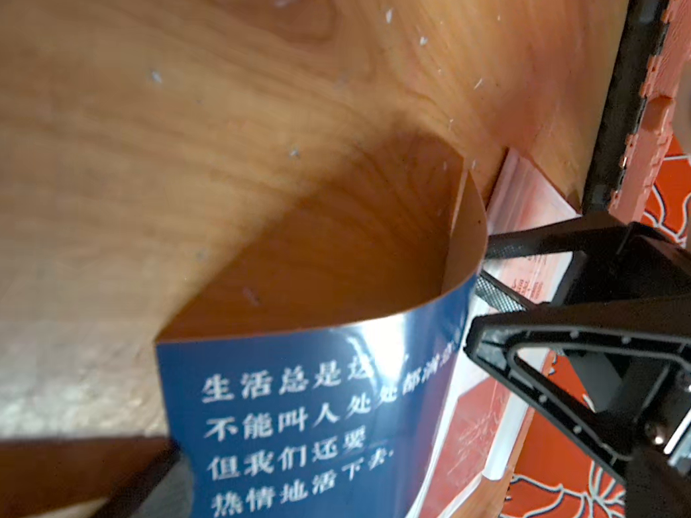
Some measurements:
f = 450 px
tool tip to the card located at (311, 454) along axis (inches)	0.3
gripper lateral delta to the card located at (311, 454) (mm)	left: 22
